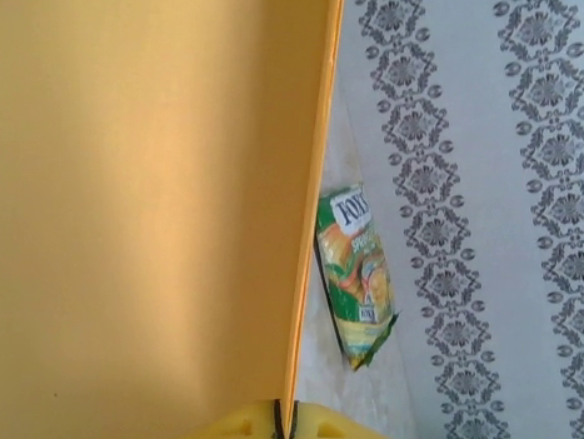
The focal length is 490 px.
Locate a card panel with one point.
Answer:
(106, 190)

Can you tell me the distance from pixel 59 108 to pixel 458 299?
0.51 meters

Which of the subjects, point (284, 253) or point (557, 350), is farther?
point (557, 350)

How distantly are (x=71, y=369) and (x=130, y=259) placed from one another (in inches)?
1.30

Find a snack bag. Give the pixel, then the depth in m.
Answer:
(358, 272), 0.410 m

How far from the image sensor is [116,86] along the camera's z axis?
12.4cm

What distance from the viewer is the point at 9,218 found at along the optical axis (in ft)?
0.42

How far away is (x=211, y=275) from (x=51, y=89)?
0.06 metres

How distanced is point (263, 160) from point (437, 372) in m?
0.52

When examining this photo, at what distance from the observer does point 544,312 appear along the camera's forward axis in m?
0.52

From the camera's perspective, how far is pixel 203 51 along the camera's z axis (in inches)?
4.81

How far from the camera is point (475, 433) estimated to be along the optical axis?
1.847ft

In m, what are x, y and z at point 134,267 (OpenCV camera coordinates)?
(-0.040, 0.012, 0.123)

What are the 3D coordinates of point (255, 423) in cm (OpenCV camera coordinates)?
(-0.6, 3.4, 8.0)

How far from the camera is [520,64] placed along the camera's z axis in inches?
19.61

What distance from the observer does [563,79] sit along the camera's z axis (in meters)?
0.49

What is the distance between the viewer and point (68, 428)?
123mm

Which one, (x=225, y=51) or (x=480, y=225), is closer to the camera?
(x=225, y=51)

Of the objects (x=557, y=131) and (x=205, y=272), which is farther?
(x=557, y=131)
